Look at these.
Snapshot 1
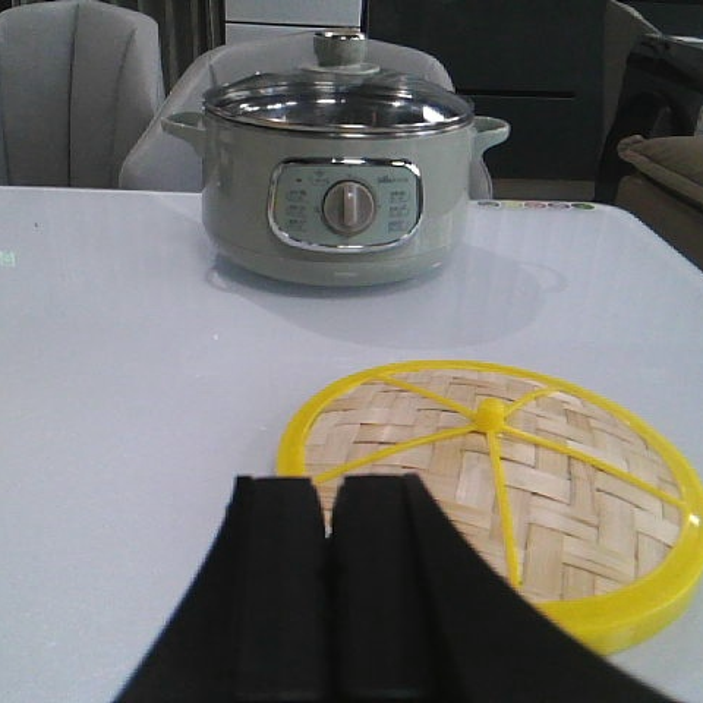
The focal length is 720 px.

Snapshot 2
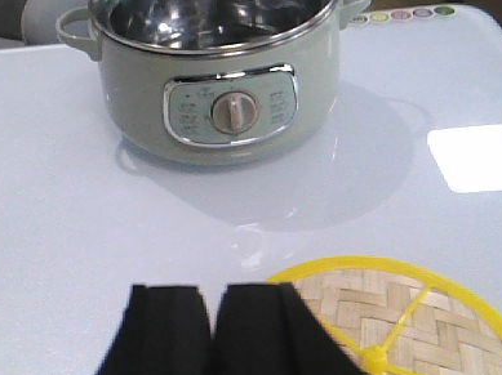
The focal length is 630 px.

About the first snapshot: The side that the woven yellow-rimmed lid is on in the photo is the right.
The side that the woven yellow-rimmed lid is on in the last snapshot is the right.
